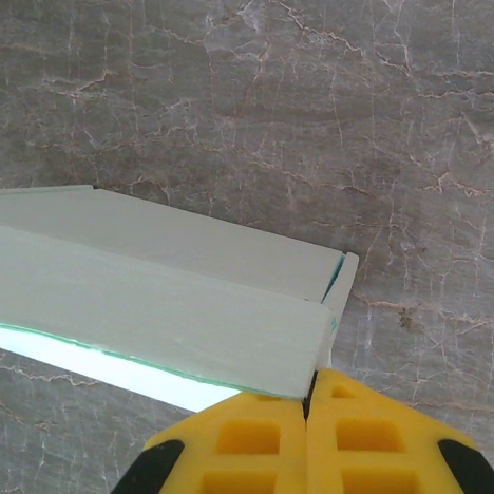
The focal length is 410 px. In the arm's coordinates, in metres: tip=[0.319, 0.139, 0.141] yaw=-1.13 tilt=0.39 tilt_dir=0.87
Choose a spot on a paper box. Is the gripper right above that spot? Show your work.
Paper box: at (147, 293)
Where the gripper would land: (349, 279)
Error right in the picture ~ -0.047 m
Error up in the picture ~ 0.019 m (as if seen from straight overhead; perspective puts the point's pixel below the landing spot)
Picture right, in the arm's axes = (cos(yaw), sin(yaw)) = (cos(-1.13), sin(-1.13)) = (0.427, -0.904)
Picture up, in the arm's axes = (-sin(yaw), cos(yaw)) = (0.904, 0.427)
Move = error right * picture right + error up * picture up = -0.047 * (0.427, -0.904) + 0.019 * (0.904, 0.427) = (-0.003, 0.051) m
Target = tip + move = (0.319, 0.139) + (-0.003, 0.051) = (0.316, 0.190) m
Distance to move = sqrt((-0.003)**2 + 0.051**2) = 0.051 m
Lined up (within 0.02 m)? 0.051 >= 0.02, so no
